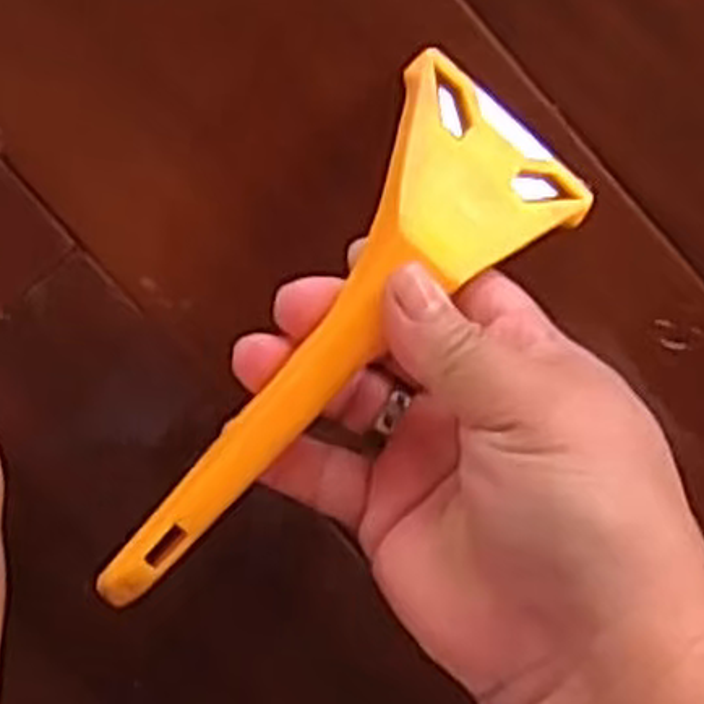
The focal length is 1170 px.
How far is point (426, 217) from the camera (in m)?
0.280
